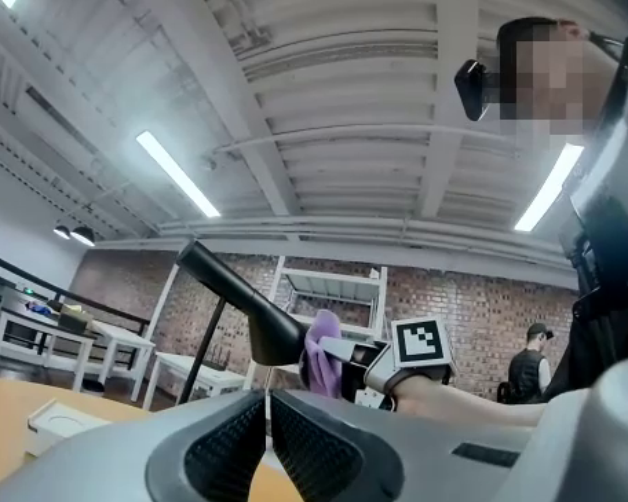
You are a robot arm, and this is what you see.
<question>Quick one: depth of the spot at <175, 216>?</question>
<answer>That's 2.79 m.</answer>
<question>Quick one: depth of the spot at <321, 252>?</question>
<answer>That's 2.68 m.</answer>
<question>Quick one: depth of the spot at <335, 279>?</question>
<answer>That's 1.84 m.</answer>
<question>Quick one: depth of the spot at <210, 190>?</question>
<answer>That's 2.67 m.</answer>
<question>Quick one: depth of the spot at <167, 398>?</question>
<answer>That's 1.85 m.</answer>
<question>Quick one: depth of the spot at <157, 121>?</question>
<answer>That's 1.71 m.</answer>
